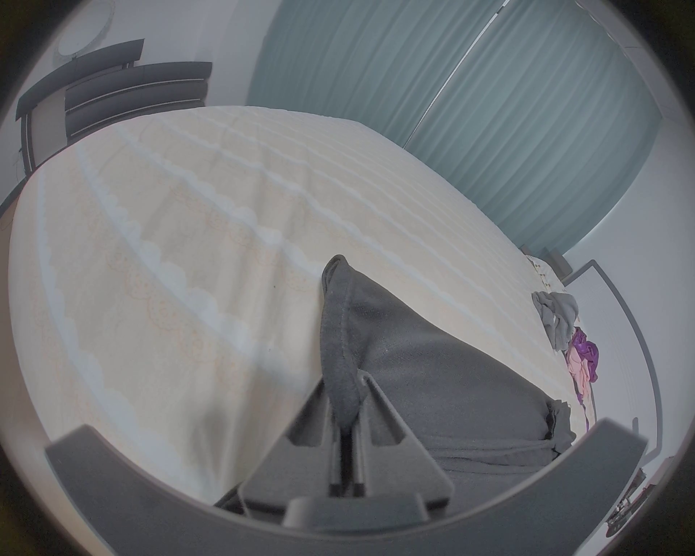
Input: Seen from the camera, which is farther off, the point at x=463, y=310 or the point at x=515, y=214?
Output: the point at x=515, y=214
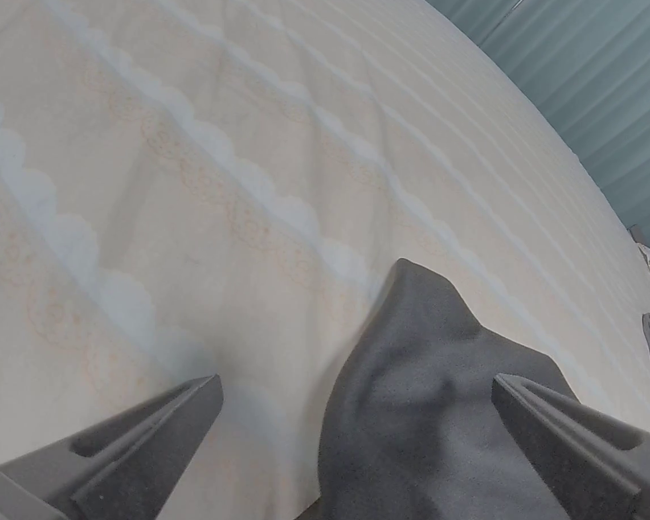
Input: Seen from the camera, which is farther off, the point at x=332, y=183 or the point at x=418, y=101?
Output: the point at x=418, y=101
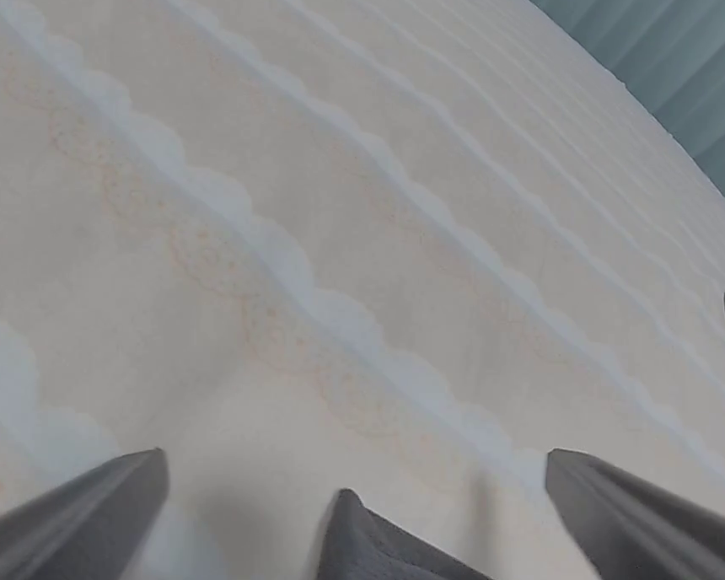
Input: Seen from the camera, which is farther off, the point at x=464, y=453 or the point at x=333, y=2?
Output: the point at x=333, y=2
